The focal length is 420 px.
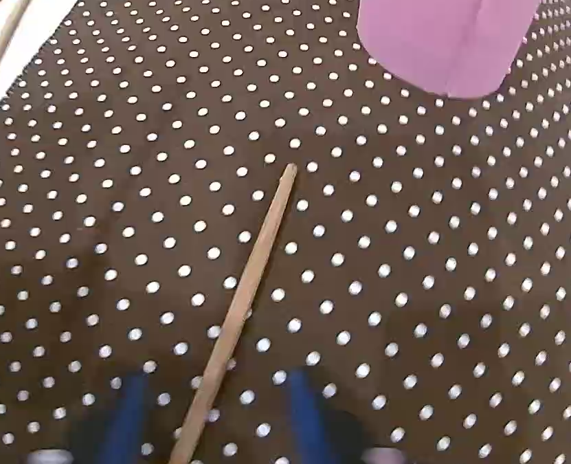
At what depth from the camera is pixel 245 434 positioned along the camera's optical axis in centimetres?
12.9

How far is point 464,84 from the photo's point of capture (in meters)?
0.183

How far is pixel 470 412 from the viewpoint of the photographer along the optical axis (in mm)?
130

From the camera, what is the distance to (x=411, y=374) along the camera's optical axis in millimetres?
136

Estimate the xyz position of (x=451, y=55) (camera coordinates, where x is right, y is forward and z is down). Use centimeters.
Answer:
(7.6, 16.9, -7.9)

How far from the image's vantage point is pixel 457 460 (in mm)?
123

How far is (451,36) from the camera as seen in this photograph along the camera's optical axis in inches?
6.30

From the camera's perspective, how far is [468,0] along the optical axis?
0.141 metres

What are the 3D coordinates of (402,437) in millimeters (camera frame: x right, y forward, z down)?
(41, 127, 67)

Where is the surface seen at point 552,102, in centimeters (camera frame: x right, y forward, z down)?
(14.8, 19.2, -7.3)

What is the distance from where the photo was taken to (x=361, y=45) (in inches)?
7.94

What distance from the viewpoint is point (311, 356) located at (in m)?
0.140

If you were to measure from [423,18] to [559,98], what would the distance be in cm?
10.2

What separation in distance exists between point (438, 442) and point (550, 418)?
5.0 cm
